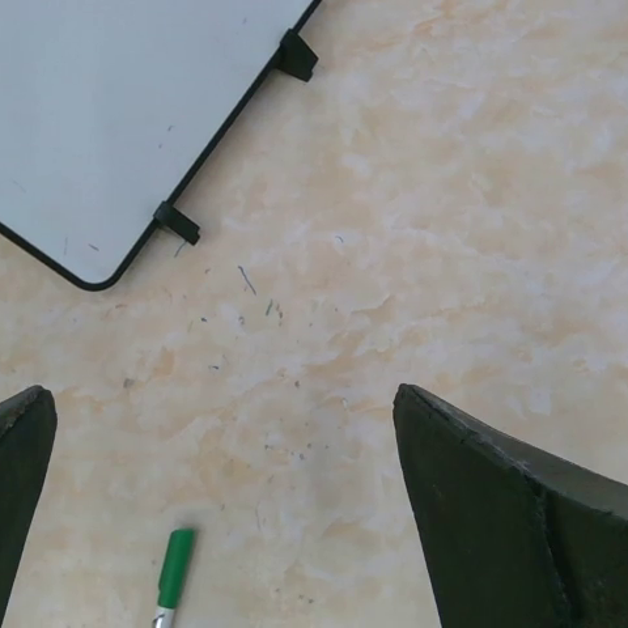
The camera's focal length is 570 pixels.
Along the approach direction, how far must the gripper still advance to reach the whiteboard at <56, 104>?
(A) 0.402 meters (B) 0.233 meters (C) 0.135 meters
(B)
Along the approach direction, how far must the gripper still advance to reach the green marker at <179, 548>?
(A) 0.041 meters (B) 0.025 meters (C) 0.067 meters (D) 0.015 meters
(B)
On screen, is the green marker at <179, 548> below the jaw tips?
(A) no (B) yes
(B)
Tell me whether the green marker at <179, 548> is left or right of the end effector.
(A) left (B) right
(A)
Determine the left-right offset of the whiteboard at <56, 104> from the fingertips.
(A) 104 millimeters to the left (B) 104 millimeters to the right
(A)
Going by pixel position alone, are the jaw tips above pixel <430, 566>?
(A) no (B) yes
(B)
